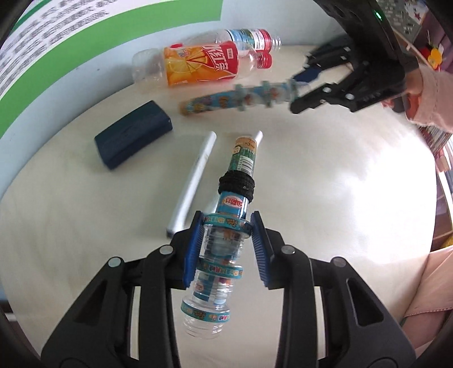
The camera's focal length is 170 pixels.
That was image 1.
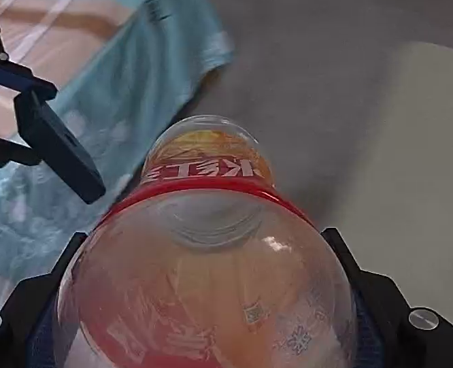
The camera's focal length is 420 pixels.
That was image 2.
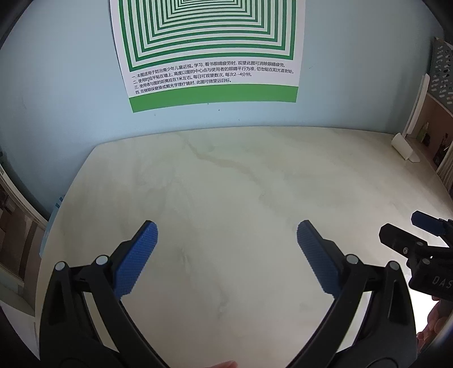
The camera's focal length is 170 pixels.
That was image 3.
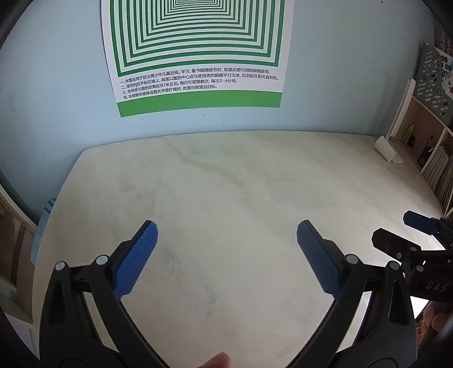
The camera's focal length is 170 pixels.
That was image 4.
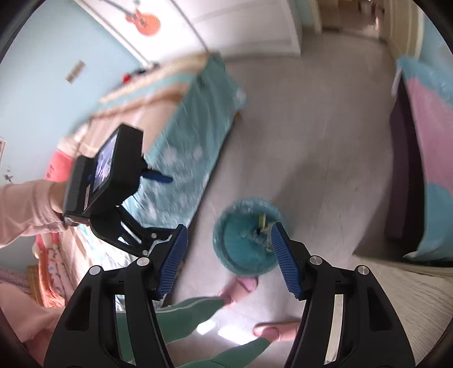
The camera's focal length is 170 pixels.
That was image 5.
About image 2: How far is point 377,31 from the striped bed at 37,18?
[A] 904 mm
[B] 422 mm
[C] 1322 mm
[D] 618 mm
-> [A]
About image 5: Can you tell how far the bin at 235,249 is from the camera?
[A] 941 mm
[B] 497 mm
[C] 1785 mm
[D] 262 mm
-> [B]
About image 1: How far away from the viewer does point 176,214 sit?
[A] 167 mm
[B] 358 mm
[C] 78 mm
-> [A]
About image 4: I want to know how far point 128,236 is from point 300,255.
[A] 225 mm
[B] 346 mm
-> [B]
